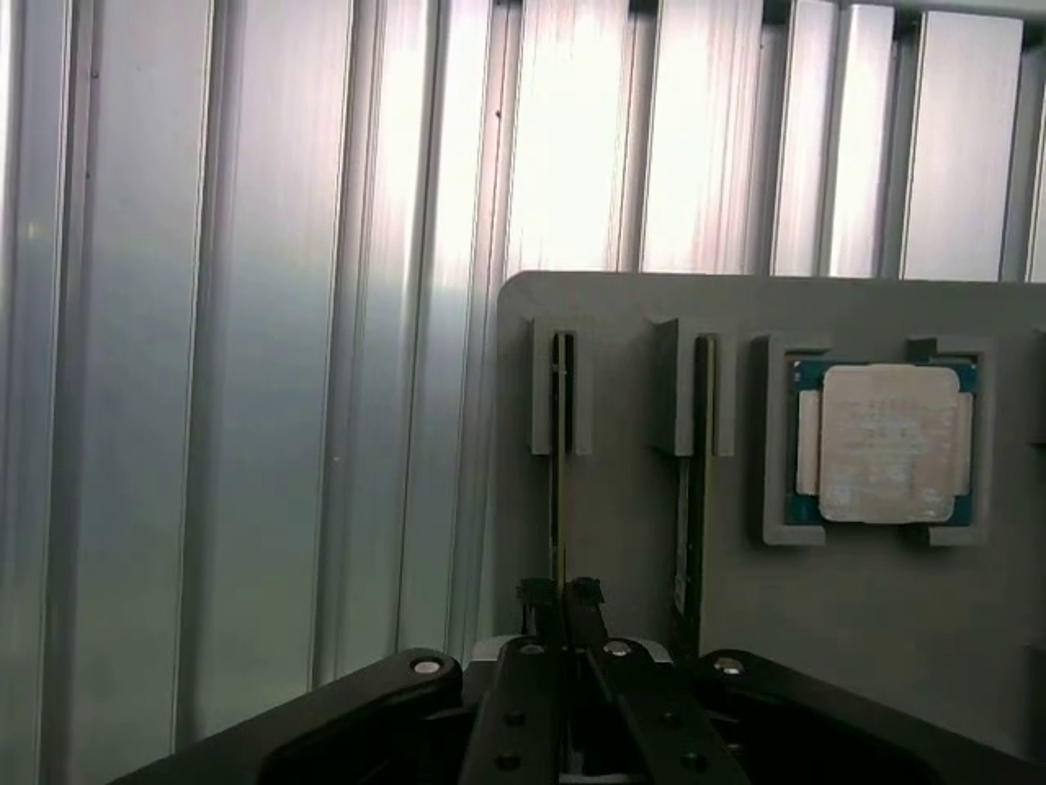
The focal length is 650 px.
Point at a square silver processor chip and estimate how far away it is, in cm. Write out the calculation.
Location: (883, 442)
Edge pixels: (892, 524), (897, 364)
Size in pixels = sqrt((897 - 892)^2 + (524 - 364)^2) = 160 px
Real size ≈ 4.4 cm
Distance from the camera = focal length * real size / size in pixels = 650 * 4.4 / 160 = 17.9 cm
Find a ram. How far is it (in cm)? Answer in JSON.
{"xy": [561, 426], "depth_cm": 16.3}
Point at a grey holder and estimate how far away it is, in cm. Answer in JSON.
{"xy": [819, 319], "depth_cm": 18.5}
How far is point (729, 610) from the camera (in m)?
0.187
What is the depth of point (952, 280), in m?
0.193
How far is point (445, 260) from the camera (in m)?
0.188
